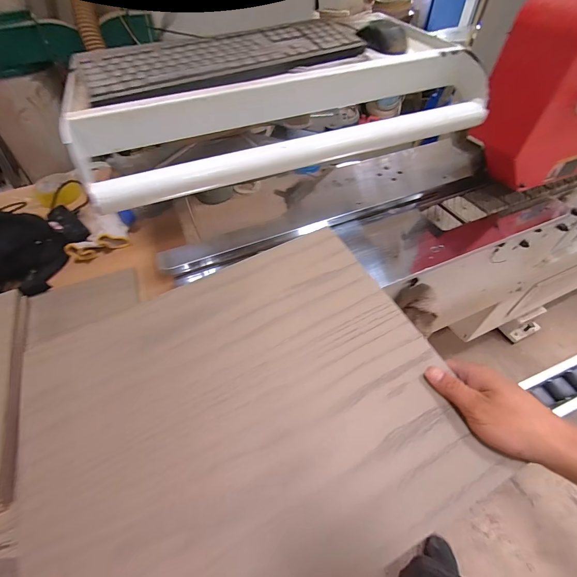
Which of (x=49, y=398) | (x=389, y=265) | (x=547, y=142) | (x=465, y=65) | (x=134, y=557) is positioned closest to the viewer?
(x=134, y=557)

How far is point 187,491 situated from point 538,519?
4.423 feet

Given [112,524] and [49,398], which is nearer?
[112,524]

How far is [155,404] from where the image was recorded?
0.34 meters

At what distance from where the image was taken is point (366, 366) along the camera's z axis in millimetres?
342

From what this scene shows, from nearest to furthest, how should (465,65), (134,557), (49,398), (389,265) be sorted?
(134,557) < (49,398) < (465,65) < (389,265)

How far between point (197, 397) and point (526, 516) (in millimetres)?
1337

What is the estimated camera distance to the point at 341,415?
0.32 metres

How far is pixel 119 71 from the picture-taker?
1.389ft

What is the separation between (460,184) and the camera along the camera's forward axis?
26.82 inches

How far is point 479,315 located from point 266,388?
1215mm

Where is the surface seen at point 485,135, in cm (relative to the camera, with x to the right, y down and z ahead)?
(38.1, -29.6, 58.8)

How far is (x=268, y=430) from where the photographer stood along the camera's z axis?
0.31 m

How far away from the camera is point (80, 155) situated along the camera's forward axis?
0.36 meters

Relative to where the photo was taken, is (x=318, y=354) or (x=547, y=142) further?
(x=547, y=142)

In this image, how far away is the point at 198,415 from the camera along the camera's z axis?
327 mm

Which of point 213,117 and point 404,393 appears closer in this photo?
point 404,393

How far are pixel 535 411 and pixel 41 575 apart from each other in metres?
0.45

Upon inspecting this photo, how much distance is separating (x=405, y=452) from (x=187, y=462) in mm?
214

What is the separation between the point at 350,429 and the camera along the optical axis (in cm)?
30.7

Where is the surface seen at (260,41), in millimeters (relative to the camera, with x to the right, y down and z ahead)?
(-44, -395, 486)

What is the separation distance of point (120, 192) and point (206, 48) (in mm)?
277

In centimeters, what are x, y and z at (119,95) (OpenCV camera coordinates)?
(-22.4, -25.6, 40.3)
